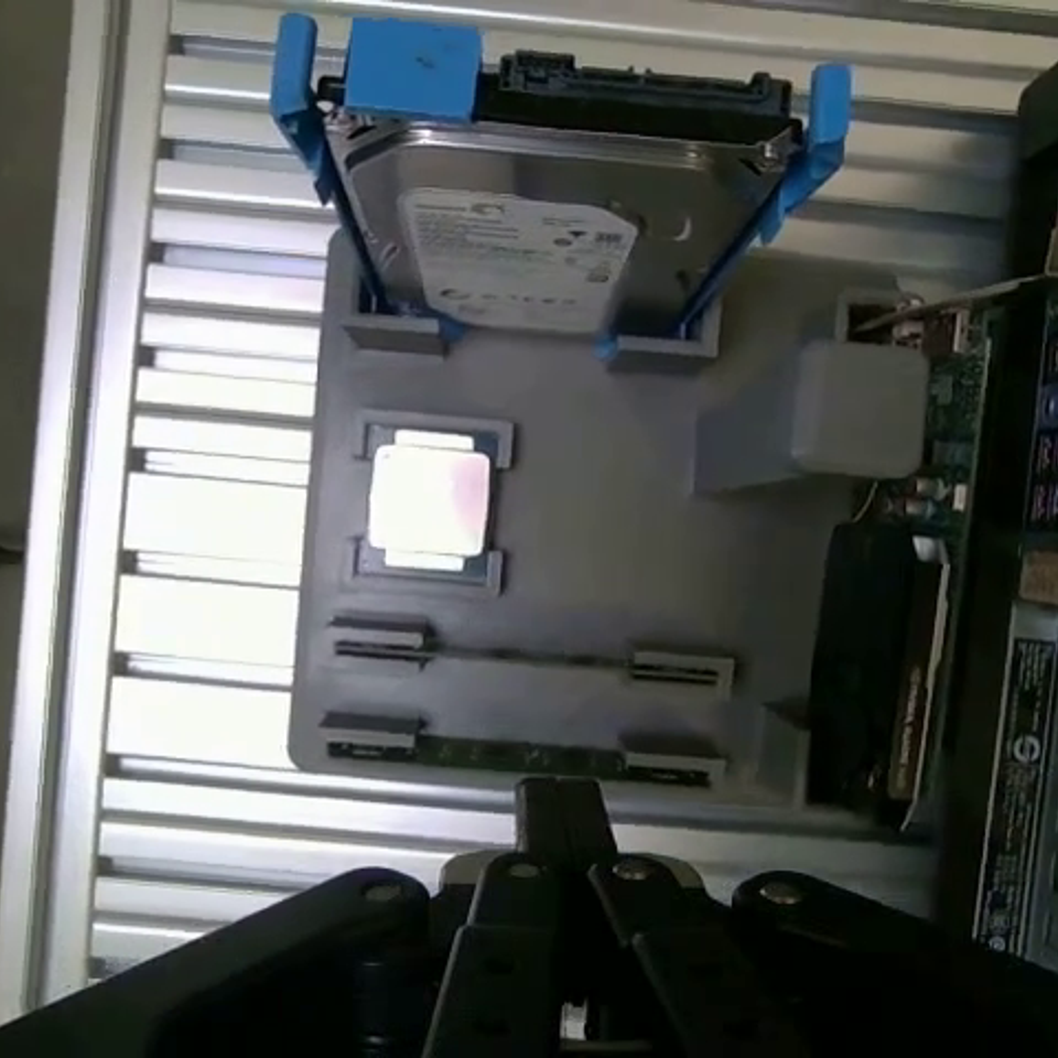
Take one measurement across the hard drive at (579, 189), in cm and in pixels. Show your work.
Actual size: about 11.1 cm
Edge pixels: (304, 161), (789, 211)
Size in the image = sqrt((789 - 304)^2 + (211 - 161)^2) = 488 px
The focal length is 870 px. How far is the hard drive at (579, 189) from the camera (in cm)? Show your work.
Depth = focal length * actual size / size in the image = 870 * 11.1 / 488 = 19.8 cm
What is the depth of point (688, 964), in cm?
8.3
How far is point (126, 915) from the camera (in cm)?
33.6
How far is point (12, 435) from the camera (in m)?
1.144
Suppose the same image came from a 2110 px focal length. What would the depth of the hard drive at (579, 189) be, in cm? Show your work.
Depth = focal length * actual size / size in the image = 2110 * 11.1 / 488 = 48.0 cm
